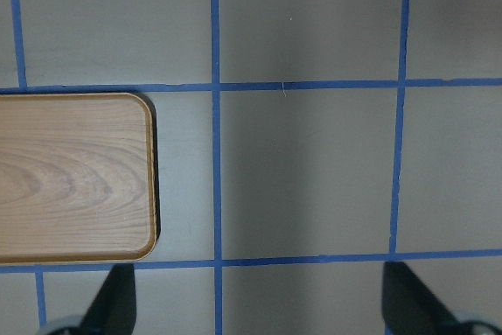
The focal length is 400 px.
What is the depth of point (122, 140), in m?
0.524
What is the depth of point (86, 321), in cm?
11.2
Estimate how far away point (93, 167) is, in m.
0.528
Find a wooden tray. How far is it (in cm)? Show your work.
Position in the image: (38, 177)
Endpoints: (47, 95), (50, 262)
Size in pixels = sqrt((50 - 47)**2 + (262 - 95)**2) = 167 px
True size ~ 22.5 cm
Distance = focal length * true size / size in pixels = 400 * 22.5 / 167 = 53.9 cm
